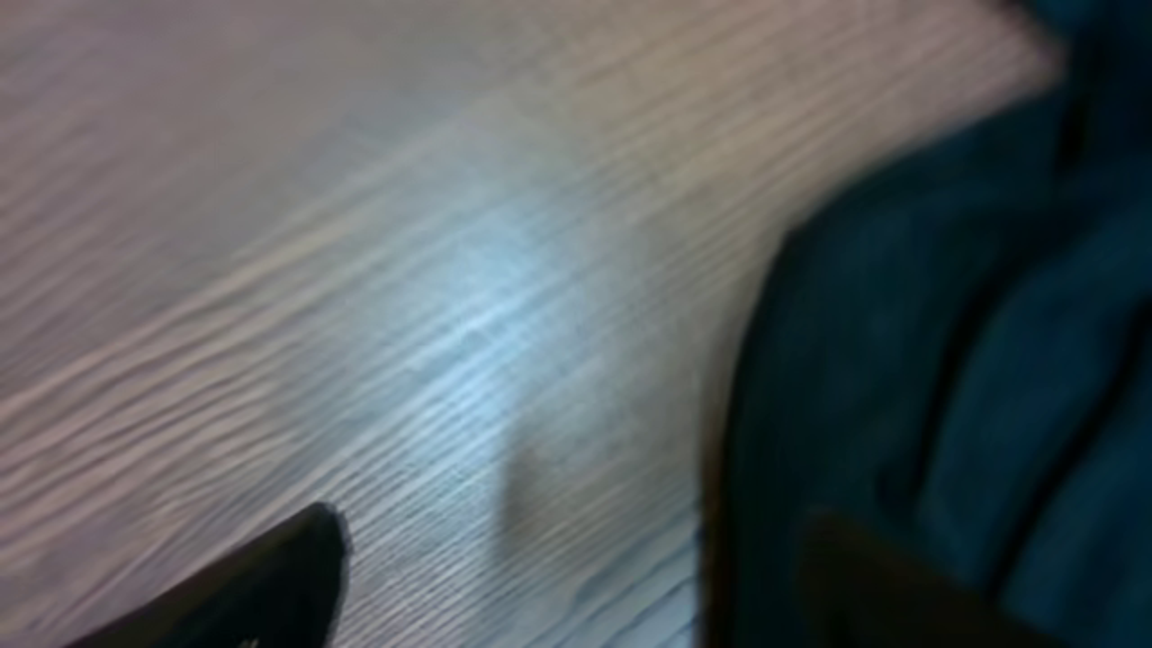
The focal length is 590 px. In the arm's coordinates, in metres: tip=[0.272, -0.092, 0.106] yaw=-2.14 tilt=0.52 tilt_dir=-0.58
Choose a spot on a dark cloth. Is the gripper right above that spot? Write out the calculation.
Dark cloth: at (942, 414)
Spot straight below the gripper: (569, 449)
Offset right in the image ≈ 0.131 m
Offset up in the image ≈ 0.013 m
Image right, in the arm's axes = (cos(yaw), sin(yaw)) = (cos(-2.14), sin(-2.14)) = (-0.539, -0.842)
Image up, in the arm's axes = (-sin(yaw), cos(yaw)) = (0.842, -0.539)
Move = offset right × image right + offset up × image up = 0.131 × (-0.539, -0.842) + 0.013 × (0.842, -0.539) = (-0.060, -0.117) m
Target = tip + move = (0.272, -0.092) + (-0.060, -0.117) = (0.212, -0.209) m
Distance to move = √((-0.060)² + (-0.117)²) = 0.131 m
Lined up (within 0.02 m)? 0.131 ≥ 0.02, so no
